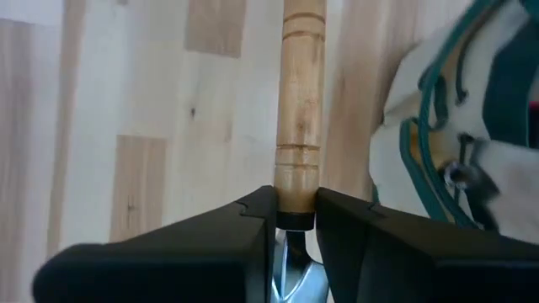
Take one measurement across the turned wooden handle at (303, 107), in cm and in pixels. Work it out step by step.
True span ~ 1.5 cm
Opposite edges: (279, 106), (321, 108)
Apparent span = sqrt((321 - 279)**2 + (108 - 106)**2) = 42 px
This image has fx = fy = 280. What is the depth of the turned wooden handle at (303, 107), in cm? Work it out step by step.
Distance = focal length * true span / apparent span = 280 * 1.5 / 42 = 10.0 cm
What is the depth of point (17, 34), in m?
0.197
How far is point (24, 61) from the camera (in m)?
0.199
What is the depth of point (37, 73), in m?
0.202
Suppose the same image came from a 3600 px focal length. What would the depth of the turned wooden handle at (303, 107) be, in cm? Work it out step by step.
Distance = focal length * true span / apparent span = 3600 * 1.5 / 42 = 128.6 cm
